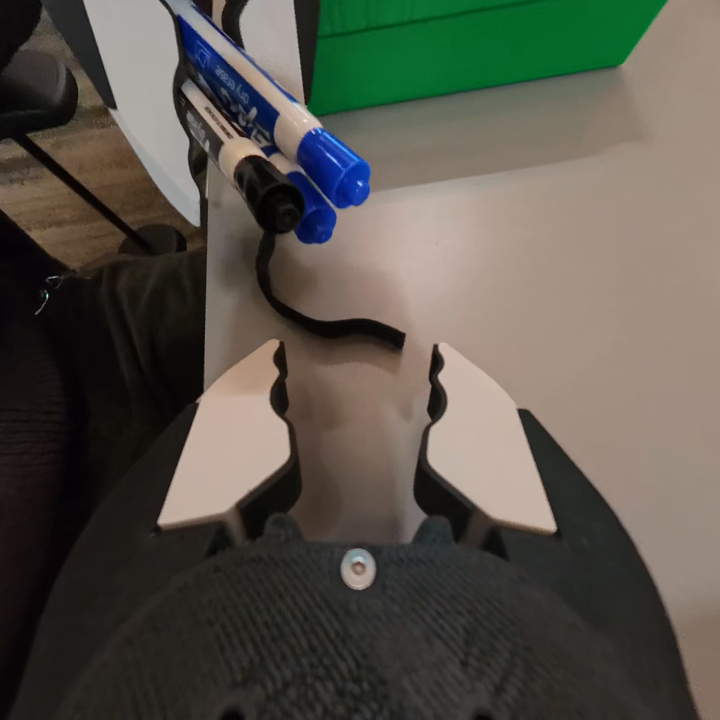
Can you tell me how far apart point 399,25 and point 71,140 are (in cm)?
189.9

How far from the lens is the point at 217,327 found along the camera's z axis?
0.643 ft

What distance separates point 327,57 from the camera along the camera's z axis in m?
0.211

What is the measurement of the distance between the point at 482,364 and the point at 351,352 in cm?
7.7

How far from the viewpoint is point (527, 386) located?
0.559ft

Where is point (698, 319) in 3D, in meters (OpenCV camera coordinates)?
(0.196, -0.024, 0.175)

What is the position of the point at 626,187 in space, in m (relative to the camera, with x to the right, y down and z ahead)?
(0.183, -0.118, 0.207)

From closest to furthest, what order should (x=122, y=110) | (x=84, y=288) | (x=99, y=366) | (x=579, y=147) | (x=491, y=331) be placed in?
(x=122, y=110), (x=491, y=331), (x=579, y=147), (x=99, y=366), (x=84, y=288)

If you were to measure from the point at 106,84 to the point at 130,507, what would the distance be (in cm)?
14.9

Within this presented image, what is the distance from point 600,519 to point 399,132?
0.277m

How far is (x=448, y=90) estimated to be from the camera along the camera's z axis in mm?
242

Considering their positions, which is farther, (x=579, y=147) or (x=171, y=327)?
(x=171, y=327)

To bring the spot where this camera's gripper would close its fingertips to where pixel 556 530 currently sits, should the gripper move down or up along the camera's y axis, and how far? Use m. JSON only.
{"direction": "down", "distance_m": 0.041}

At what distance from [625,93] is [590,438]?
0.893ft

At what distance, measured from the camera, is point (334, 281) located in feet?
0.660

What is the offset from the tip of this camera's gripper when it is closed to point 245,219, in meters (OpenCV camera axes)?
(-0.084, -0.097, 0.077)

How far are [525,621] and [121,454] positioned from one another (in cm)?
27.7

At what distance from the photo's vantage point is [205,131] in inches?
4.57

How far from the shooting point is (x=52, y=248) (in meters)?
1.159

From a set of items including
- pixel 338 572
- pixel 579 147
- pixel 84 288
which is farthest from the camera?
pixel 84 288

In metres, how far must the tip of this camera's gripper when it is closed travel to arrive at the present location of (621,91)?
0.300

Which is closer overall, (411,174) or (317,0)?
(317,0)

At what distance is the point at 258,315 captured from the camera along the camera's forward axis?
19.7 centimetres

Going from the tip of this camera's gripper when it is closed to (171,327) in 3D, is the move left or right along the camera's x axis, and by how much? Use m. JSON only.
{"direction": "left", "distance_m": 0.173}

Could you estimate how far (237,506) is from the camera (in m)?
0.063

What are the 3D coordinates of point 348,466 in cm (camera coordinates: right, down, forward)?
(-0.6, 5.8, 16.4)

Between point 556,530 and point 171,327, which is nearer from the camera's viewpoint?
point 556,530
